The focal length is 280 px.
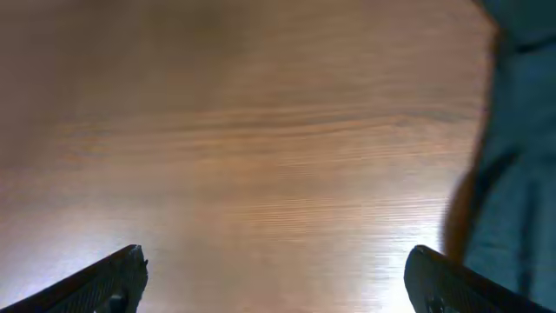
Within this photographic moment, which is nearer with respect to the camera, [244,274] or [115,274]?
[115,274]

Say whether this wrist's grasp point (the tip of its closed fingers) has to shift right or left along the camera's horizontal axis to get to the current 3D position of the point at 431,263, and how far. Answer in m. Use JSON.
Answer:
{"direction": "right", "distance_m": 0.045}

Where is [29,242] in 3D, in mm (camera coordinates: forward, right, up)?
(320, -283, -99)

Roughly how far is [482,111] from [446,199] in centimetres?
8.5

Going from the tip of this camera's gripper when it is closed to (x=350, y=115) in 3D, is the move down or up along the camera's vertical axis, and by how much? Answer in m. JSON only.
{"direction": "up", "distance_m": 0.073}

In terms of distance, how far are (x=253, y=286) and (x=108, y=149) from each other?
0.694 ft

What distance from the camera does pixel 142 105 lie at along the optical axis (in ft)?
0.963

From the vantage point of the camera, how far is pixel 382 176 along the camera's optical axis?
26.5 centimetres

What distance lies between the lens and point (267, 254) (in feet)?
0.932

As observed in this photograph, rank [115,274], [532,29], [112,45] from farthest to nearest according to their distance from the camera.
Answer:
[112,45], [532,29], [115,274]

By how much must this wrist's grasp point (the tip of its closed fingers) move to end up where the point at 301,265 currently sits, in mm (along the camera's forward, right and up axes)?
(185, 26, -75)

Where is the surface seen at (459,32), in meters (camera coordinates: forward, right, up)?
(0.250, 0.165, 0.110)

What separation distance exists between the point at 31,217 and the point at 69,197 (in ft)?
0.182

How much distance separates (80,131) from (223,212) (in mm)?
181

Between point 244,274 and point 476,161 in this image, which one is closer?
point 476,161

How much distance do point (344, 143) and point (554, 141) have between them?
178 mm

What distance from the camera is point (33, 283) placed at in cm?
32.2

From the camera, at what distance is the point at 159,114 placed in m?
0.291

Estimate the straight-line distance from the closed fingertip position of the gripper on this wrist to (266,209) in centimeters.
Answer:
18.8

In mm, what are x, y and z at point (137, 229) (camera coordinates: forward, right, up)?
(301, -148, -79)

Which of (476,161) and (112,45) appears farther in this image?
(112,45)

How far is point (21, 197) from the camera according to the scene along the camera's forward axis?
31.8 cm

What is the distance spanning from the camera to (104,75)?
0.975 ft

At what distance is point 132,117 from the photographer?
0.296 meters

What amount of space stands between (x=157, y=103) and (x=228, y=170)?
0.102 m

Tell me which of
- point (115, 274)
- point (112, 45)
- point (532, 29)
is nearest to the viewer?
point (115, 274)

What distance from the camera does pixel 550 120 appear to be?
0.241 meters
